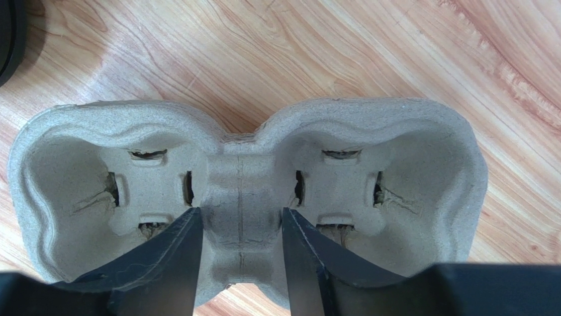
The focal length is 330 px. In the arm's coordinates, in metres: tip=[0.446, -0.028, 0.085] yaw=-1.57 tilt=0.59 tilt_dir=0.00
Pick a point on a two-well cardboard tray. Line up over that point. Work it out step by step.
Two-well cardboard tray: at (407, 121)
Going straight down, the gripper lands at: (240, 217)
Gap right in the picture ~ 0.071 m
Gap up in the picture ~ 0.044 m
Picture right, in the arm's axes = (cos(yaw), sin(yaw)) = (cos(-1.57), sin(-1.57)) = (0.001, -1.000)
Picture up, in the arm's axes = (-sin(yaw), cos(yaw)) = (1.000, 0.001)
Move = gap right * picture right + gap up * picture up = 0.071 * (0.001, -1.000) + 0.044 * (1.000, 0.001) = (0.044, -0.071) m
Target = tip + move = (0.446, -0.028) + (0.044, -0.071) = (0.490, -0.099) m
Distance to move = sqrt(0.044**2 + (-0.071)**2) = 0.084 m
Lined up to begin with (within 0.02 m)? 0.084 >= 0.02, so no
